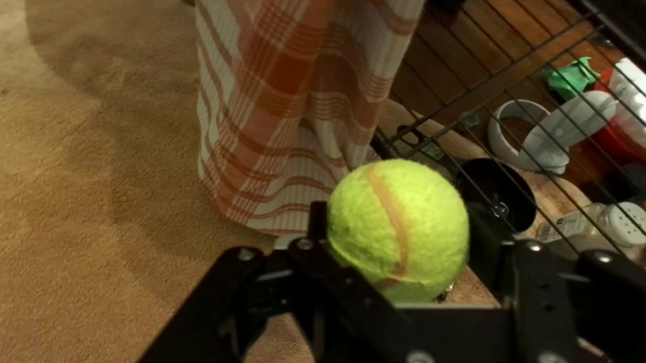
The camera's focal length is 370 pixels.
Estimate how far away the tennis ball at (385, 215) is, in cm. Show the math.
Real span ≈ 6.0 cm
Endpoints: (340, 181), (459, 272)
Apparent span = √((459 - 340)² + (272 - 181)²) = 150 px
Distance = focal length × real span / apparent span = 370 × 6.0 / 150 = 14.8 cm
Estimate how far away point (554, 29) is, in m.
0.56
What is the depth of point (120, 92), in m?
0.42
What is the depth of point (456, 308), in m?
0.10
